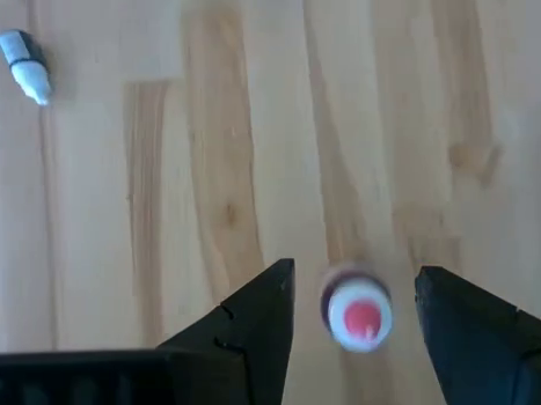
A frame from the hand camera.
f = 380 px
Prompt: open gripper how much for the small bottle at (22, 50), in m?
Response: Looks like 0.022 m.

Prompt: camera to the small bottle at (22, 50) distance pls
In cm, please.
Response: Looks like 23.9 cm.

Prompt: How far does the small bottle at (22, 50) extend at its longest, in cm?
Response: Roughly 4.9 cm.

